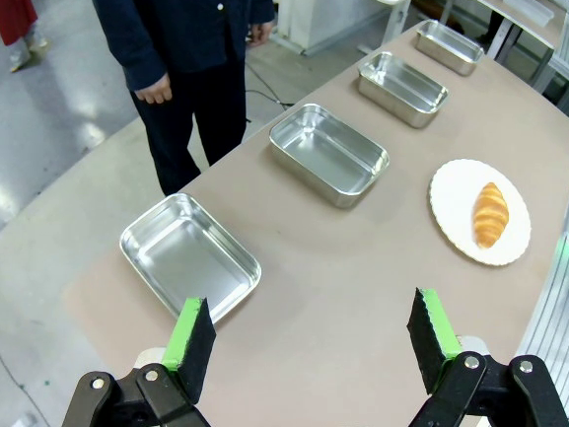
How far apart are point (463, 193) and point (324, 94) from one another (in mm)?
343

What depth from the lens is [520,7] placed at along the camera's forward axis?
4.007ft

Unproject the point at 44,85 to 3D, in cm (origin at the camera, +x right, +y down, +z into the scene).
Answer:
(-165.5, -88.9, 197.3)

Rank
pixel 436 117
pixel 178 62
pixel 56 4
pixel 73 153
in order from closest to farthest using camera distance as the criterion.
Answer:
1. pixel 436 117
2. pixel 178 62
3. pixel 73 153
4. pixel 56 4

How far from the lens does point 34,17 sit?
1.939m

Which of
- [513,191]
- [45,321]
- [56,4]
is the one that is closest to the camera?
[513,191]

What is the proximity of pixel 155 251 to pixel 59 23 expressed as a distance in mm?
3160

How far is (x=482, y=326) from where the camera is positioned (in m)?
0.487

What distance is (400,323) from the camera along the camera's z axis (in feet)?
1.588

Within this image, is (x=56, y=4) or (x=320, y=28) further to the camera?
(x=56, y=4)

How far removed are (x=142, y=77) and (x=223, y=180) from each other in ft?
1.167

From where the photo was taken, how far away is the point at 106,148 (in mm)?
1719

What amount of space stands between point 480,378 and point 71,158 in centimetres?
202.4

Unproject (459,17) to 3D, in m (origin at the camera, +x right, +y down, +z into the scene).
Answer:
(1.702, -1.903, 2.821)

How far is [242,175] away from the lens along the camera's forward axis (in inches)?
23.23

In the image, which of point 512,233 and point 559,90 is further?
point 559,90

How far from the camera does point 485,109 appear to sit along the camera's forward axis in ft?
2.466

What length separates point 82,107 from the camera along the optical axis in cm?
186.5

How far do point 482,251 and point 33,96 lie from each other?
2.609 meters

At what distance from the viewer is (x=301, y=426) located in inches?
15.87

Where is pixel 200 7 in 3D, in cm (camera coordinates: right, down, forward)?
(-17.3, -42.9, 64.6)

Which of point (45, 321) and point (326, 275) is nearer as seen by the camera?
point (326, 275)

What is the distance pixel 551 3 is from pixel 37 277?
316.4 cm
